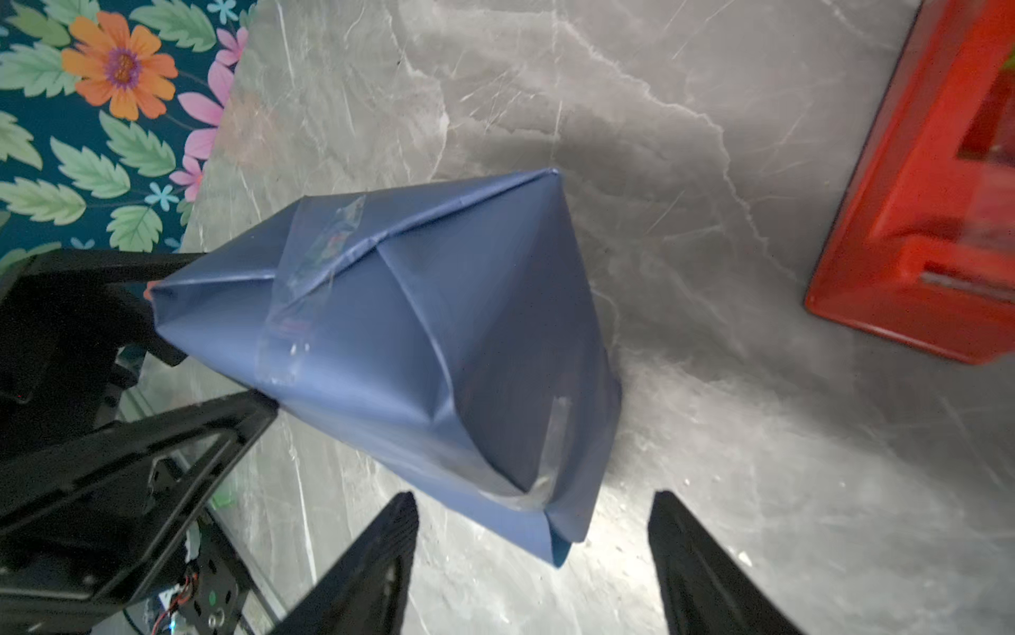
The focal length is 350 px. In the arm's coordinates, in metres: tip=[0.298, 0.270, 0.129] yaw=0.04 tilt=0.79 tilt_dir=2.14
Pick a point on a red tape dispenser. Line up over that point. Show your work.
Red tape dispenser: pixel (928, 220)
Where the gripper would land: (622, 442)
Gap right in the picture ~ 0.115 m
Gap up in the picture ~ 0.080 m
Picture right, in the arm's axes = (cos(yaw), sin(yaw)) = (cos(0.04), sin(0.04)) = (0.999, 0.040)
Picture up, in the arm's axes = (-sin(yaw), cos(yaw)) = (-0.040, 0.999)
Move = gap right * picture right + gap up * picture up = 0.115 * (0.999, 0.040) + 0.080 * (-0.040, 0.999) = (0.112, 0.085) m
Target = tip + move = (0.298, 0.270) + (0.112, 0.085) = (0.410, 0.355) m
Distance to move = sqrt(0.112**2 + 0.085**2) = 0.141 m
Lined up to begin with (within 0.02 m)? 0.141 >= 0.02, so no
